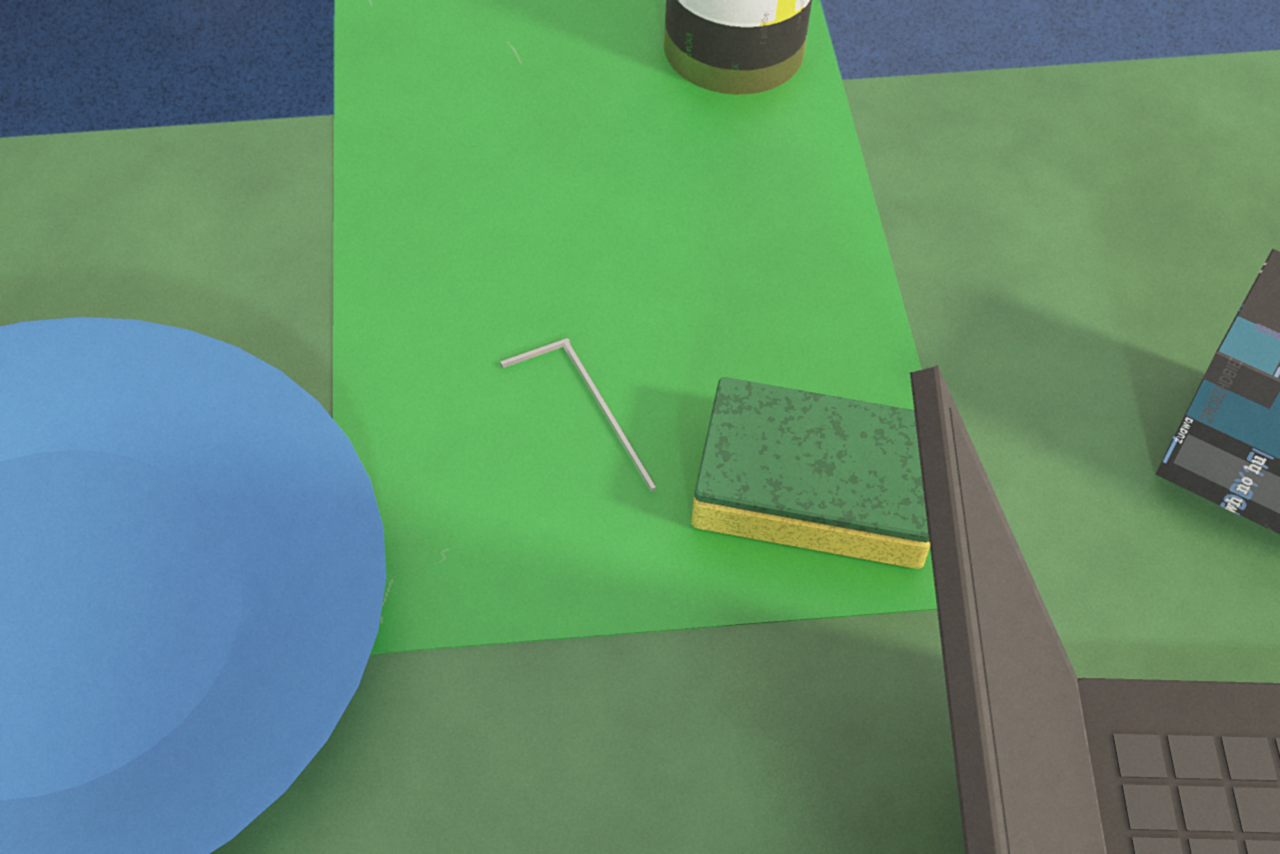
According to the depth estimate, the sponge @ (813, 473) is 613 mm from the camera.
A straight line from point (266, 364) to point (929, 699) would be 286 mm long.
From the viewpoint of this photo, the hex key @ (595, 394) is 660 mm away.
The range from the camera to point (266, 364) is 641 mm.
